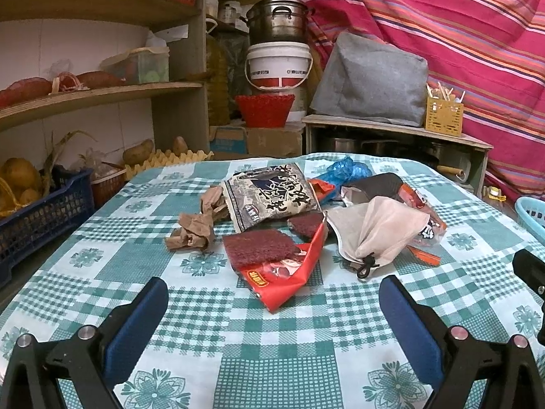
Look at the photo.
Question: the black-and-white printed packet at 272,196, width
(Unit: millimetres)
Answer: Approximately 112mm.

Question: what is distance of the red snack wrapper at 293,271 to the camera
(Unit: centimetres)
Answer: Approximately 21.2cm.

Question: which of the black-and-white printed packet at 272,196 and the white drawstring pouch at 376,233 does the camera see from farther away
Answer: The black-and-white printed packet.

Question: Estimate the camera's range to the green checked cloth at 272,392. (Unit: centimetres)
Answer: Approximately 13.0cm.

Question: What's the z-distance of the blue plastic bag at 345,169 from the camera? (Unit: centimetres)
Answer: Approximately 38.7cm.

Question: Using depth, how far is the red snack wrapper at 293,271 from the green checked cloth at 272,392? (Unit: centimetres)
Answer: Approximately 10.3cm.

